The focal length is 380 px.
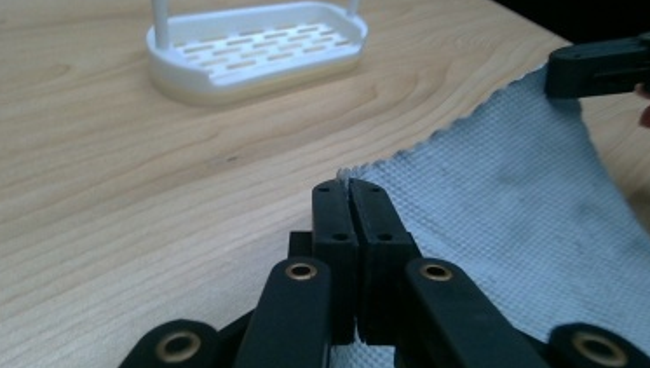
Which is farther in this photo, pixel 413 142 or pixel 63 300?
pixel 413 142

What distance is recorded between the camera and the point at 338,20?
0.304 meters

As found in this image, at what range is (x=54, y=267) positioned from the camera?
140 mm

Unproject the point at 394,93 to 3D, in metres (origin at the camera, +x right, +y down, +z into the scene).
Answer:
(0.053, -0.069, 0.291)

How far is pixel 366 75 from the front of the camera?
0.299 meters

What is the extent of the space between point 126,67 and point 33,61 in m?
0.051

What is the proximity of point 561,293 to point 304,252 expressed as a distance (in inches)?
6.21

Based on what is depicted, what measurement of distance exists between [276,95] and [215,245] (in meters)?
0.124

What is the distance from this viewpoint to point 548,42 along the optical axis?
0.452 meters

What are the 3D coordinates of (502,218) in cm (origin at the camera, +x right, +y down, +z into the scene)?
(9.3, 1.8, 20.2)

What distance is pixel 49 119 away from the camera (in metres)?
0.189

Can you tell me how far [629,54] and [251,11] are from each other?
228mm

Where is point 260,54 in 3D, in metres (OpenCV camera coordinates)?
(-0.045, -0.089, 0.259)

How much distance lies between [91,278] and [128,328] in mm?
26

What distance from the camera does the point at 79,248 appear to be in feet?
0.486

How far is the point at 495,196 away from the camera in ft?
0.677

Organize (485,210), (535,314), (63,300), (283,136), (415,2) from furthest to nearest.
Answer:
(415,2) > (283,136) > (485,210) > (535,314) > (63,300)

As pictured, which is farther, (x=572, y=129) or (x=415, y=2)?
(x=415, y=2)

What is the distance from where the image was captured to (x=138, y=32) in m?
0.265

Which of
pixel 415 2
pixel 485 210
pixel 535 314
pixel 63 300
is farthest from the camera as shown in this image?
pixel 415 2

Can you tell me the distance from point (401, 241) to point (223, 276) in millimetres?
100

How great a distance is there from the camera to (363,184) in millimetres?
116
